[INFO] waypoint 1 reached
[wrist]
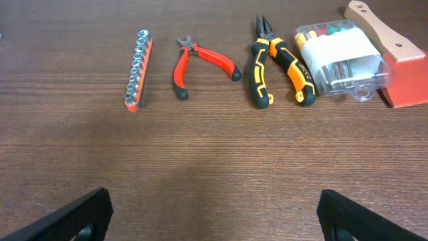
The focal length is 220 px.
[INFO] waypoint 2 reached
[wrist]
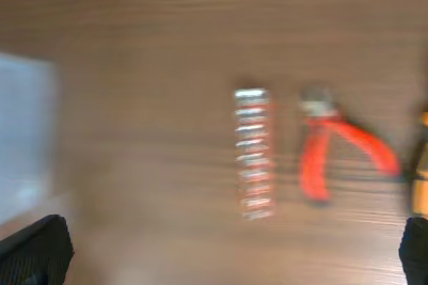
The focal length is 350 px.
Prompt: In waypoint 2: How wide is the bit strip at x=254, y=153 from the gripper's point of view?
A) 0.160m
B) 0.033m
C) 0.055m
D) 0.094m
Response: B)

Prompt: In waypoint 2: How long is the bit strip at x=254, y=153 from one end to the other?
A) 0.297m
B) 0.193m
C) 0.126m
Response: C)

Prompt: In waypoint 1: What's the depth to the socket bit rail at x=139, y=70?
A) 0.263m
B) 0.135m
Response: A)

